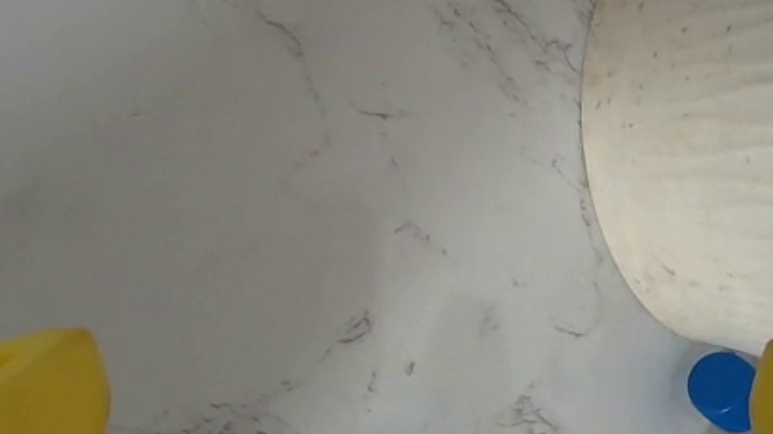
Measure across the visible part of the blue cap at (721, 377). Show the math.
Actual size ≈ 3.2 cm
Edge pixels: (718, 426), (723, 350)
Apparent size = sqrt((723 - 718)^2 + (426 - 350)^2) = 76 px
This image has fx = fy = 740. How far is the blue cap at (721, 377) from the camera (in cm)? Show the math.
Depth = focal length * actual size / apparent size = 740 * 3.2 / 76 = 31.2 cm
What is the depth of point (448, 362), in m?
0.264
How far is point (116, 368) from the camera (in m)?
0.196
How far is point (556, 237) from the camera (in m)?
0.301
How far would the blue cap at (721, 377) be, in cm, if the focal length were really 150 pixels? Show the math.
Depth = focal length * actual size / apparent size = 150 * 3.2 / 76 = 6.3 cm
